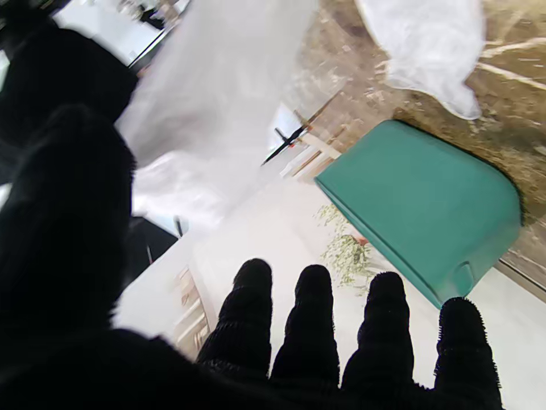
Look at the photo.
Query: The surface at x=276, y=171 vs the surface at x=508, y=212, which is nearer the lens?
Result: the surface at x=508, y=212
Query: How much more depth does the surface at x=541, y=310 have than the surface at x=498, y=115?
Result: roughly 244 mm
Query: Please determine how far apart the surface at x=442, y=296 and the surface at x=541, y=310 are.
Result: roughly 347 mm
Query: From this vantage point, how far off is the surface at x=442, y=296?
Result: roughly 328 mm
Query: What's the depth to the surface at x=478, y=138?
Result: roughly 314 mm
